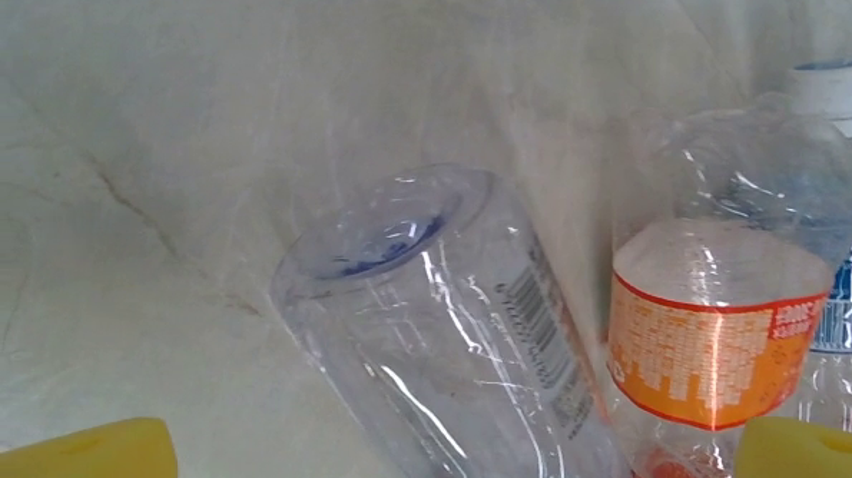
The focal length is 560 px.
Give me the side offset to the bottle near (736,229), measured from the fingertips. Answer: right: 2.9 in
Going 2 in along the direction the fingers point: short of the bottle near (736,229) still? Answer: yes
